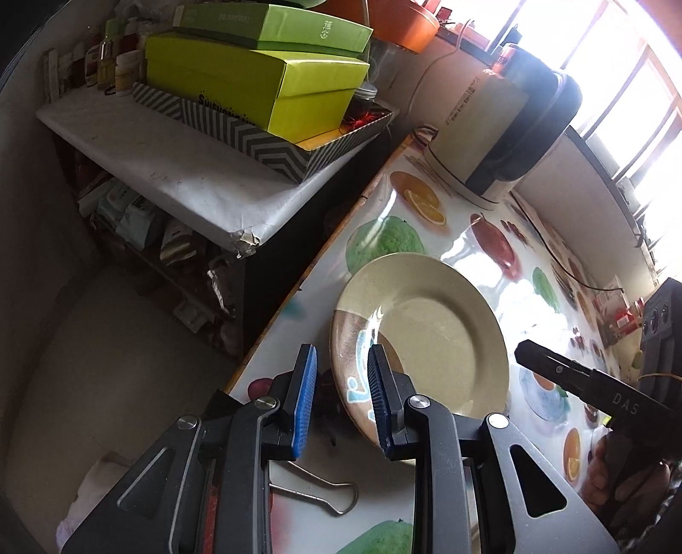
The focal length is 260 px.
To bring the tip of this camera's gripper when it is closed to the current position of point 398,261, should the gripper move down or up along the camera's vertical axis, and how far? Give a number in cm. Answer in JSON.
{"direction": "up", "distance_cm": 5.1}

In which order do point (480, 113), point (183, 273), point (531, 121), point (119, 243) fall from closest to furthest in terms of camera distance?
1. point (531, 121)
2. point (480, 113)
3. point (183, 273)
4. point (119, 243)

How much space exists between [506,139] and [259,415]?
353 mm

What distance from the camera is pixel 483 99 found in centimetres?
22.6

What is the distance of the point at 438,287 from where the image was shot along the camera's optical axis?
0.189 meters

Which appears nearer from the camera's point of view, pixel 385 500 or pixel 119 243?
pixel 385 500

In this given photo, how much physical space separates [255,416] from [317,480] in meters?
0.077

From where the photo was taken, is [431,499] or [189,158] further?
[189,158]

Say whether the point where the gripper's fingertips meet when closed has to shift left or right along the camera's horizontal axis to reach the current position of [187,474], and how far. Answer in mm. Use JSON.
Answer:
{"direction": "left", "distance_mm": 38}

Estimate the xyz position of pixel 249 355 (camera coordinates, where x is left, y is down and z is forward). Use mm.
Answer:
(50, 39, 135)

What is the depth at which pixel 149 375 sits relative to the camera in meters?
0.583

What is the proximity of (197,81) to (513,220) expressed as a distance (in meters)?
0.484

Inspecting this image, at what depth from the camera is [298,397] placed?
8.1cm

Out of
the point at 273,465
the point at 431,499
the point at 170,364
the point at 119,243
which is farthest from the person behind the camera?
the point at 170,364

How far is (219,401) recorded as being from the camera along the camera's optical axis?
0.377 feet

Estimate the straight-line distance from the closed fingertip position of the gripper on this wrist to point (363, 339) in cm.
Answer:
2.2

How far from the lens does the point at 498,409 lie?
0.148 meters

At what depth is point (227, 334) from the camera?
0.591 m

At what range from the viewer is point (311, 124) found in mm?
237

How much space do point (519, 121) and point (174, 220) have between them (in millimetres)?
560

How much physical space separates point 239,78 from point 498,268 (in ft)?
1.071

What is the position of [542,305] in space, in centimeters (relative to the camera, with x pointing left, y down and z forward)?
(-27.1, 2.7, 26.9)

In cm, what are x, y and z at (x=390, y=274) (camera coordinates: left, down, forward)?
(-3.5, -0.7, 17.5)

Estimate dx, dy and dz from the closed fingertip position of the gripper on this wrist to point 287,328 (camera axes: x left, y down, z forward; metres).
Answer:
(0.030, -0.009, 0.019)

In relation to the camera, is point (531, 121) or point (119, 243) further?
point (119, 243)

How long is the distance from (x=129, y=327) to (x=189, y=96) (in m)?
0.735

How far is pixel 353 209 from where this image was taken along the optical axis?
22.0 cm
